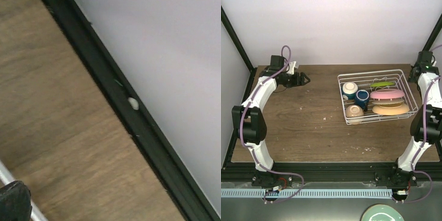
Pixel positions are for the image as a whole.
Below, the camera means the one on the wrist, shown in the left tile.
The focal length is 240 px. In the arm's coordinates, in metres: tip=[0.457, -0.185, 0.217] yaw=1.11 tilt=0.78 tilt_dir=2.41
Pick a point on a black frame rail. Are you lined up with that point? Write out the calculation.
Black frame rail: pixel (143, 130)
Where the gripper would land if it went straight down: (96, 189)
Error right in the picture ≈ 0.070 m
Error up in the picture ≈ 0.083 m
Picture right, in the arm's axes = (cos(yaw), sin(yaw)) = (cos(1.11), sin(1.11)) = (0.445, 0.896)
Picture up, in the arm's axes = (-sin(yaw), cos(yaw)) = (-0.896, 0.445)
Move = error right × picture right + error up × picture up = 0.070 × (0.445, 0.896) + 0.083 × (-0.896, 0.445) = (-0.043, 0.100) m
Goal = tip + move = (0.457, -0.185) + (-0.043, 0.100) = (0.414, -0.085) m
Length of the move = √((-0.043)² + 0.100²) = 0.109 m
Lined up (within 0.02 m)? 0.109 ≥ 0.02, so no
